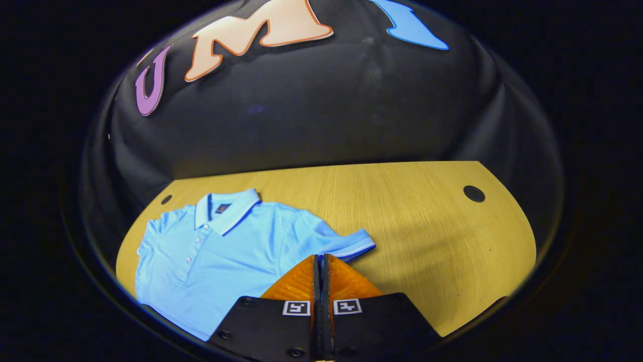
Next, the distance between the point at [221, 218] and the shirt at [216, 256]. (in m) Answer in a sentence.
My estimate is 0.098 m.
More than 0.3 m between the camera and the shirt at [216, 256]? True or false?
false
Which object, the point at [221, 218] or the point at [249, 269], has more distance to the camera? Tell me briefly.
The point at [221, 218], by depth.
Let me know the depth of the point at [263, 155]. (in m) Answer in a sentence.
The camera is 0.388 m from the point at [263, 155].
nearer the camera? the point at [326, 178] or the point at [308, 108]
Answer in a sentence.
The point at [308, 108] is closest.
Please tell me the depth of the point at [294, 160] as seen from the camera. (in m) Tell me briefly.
About 0.393 m from the camera.
